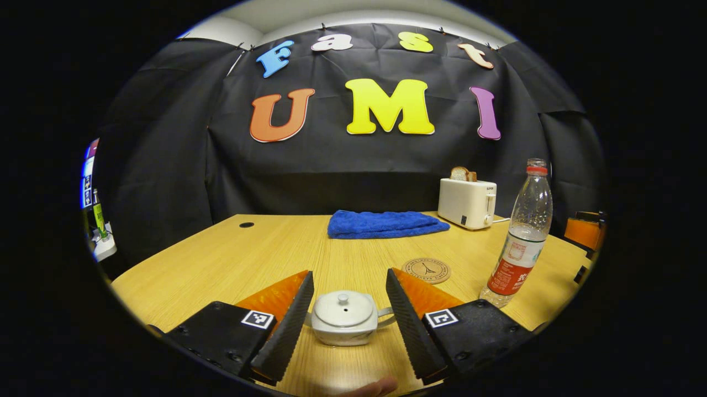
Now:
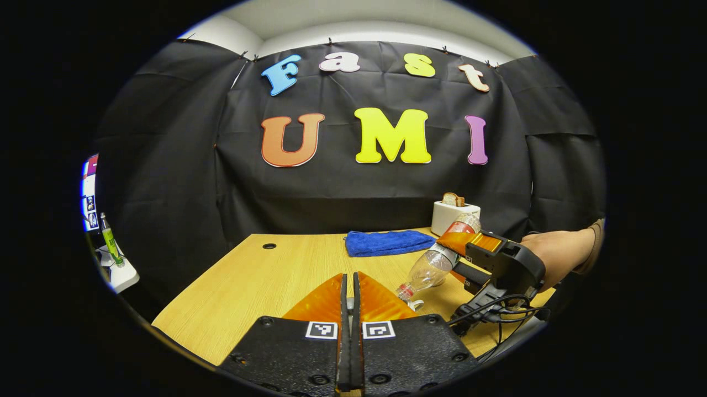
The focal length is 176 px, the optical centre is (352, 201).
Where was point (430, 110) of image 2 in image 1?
[430, 80]
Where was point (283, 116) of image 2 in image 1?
[273, 94]
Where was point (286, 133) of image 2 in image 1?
[275, 109]
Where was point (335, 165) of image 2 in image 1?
[324, 137]
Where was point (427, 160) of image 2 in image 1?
[430, 130]
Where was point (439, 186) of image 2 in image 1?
[446, 161]
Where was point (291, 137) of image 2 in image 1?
[279, 112]
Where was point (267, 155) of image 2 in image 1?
[255, 132]
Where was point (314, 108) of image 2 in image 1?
[305, 84]
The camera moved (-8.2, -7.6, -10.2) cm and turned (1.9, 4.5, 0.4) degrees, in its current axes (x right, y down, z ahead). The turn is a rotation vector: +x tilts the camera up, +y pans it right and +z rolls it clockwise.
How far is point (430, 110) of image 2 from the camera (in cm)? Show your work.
Match in image 1: (430, 80)
Lens distortion: too large to triangulate
Depth by eye ≈ 66.1 cm
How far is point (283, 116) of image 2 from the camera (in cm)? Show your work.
Match in image 1: (273, 94)
Lens distortion: too large to triangulate
Depth by eye ≈ 69.5 cm
